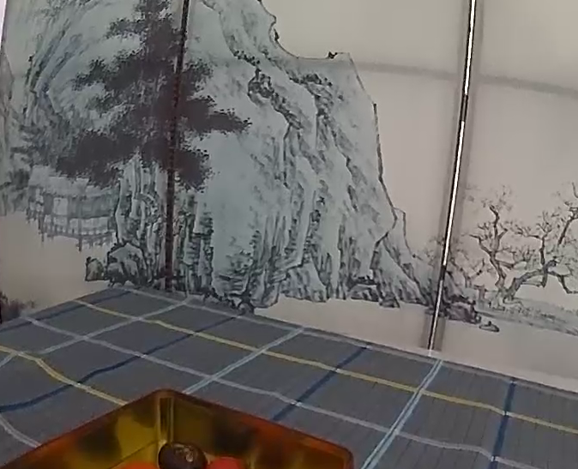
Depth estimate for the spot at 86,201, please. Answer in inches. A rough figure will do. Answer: Its depth is about 40 inches.
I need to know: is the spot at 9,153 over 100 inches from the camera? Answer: No.
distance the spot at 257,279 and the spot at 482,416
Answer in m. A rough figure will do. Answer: It's about 0.51 meters.
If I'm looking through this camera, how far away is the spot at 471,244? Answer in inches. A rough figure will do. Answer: 32 inches, roughly.
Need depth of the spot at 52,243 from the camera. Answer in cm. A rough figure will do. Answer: Its depth is about 106 centimeters.
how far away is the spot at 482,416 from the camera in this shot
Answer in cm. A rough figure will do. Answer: 51 centimeters.
